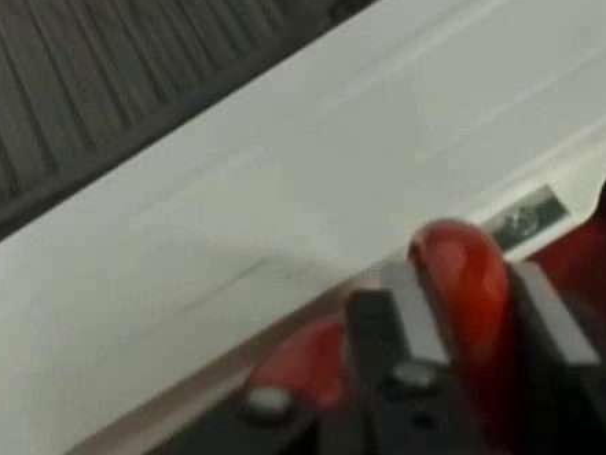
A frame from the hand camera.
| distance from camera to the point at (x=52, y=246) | 24.7 centimetres |
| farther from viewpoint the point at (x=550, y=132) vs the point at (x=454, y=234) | The point at (x=550, y=132) |
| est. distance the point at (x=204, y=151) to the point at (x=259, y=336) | 5.1 centimetres |
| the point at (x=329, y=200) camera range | 22.8 centimetres |
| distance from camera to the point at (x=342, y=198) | 22.7 centimetres |
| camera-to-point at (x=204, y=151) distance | 24.5 centimetres |
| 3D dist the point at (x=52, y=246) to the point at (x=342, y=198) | 7.4 centimetres |
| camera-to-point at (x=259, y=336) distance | 21.9 centimetres |
